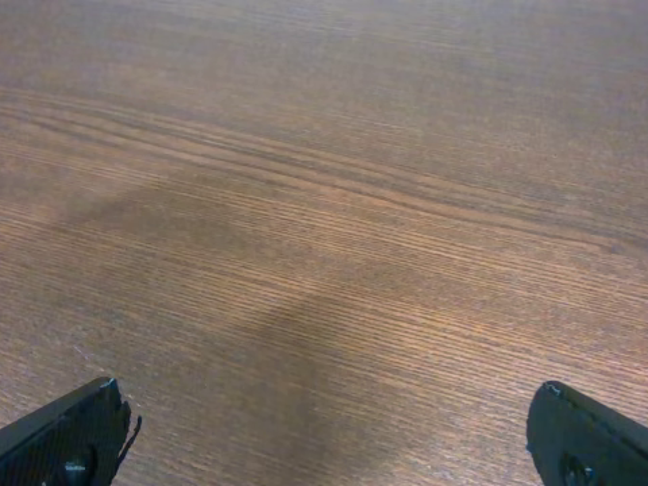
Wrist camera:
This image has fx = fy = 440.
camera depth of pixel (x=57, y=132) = 296 millimetres
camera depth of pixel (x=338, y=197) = 262 millimetres
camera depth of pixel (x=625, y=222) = 251 millimetres
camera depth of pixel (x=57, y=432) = 72 millimetres
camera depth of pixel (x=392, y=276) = 231 millimetres
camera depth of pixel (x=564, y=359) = 205 millimetres
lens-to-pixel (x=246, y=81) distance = 328 millimetres
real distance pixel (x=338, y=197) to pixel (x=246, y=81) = 133 millimetres
